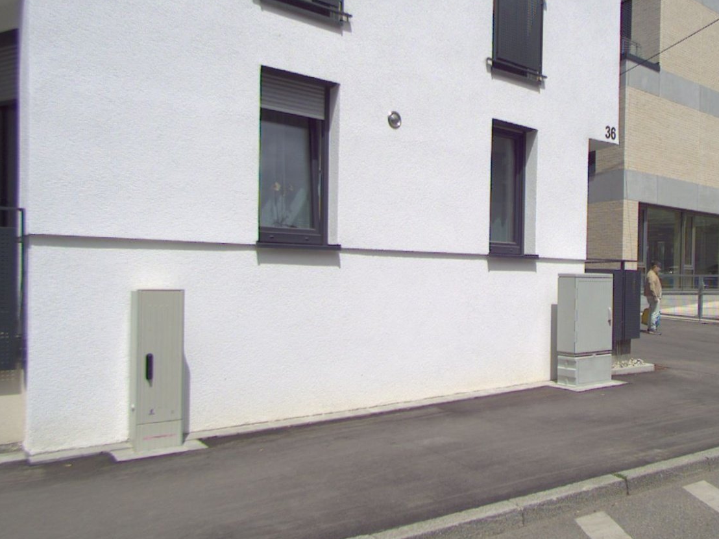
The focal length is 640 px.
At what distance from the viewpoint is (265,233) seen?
246 inches

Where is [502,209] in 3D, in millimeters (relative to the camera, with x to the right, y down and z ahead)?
(1847, -753, 8136)

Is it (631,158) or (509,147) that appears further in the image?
(631,158)

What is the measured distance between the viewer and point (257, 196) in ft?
19.8

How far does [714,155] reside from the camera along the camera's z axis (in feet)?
74.2

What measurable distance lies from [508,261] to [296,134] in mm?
2918

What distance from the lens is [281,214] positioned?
6.56m

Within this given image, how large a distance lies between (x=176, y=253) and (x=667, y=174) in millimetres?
19691

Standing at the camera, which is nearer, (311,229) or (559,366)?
(311,229)

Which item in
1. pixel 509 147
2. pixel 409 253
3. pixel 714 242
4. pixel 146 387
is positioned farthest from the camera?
pixel 714 242

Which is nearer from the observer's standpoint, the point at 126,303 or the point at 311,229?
the point at 126,303

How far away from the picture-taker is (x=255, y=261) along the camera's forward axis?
604cm

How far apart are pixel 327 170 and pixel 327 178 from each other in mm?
77

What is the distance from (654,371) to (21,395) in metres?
7.72

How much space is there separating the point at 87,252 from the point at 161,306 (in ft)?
2.23

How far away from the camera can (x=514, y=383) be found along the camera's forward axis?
777 centimetres

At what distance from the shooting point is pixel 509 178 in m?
8.29

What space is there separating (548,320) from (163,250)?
4.84 metres

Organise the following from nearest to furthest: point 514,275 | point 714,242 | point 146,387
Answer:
point 146,387
point 514,275
point 714,242

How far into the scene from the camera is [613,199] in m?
20.2

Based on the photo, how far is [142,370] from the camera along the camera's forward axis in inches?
205

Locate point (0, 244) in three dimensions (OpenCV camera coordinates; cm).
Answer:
(-297, -19, 586)

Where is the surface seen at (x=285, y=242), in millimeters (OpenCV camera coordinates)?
(-657, -232, 6067)
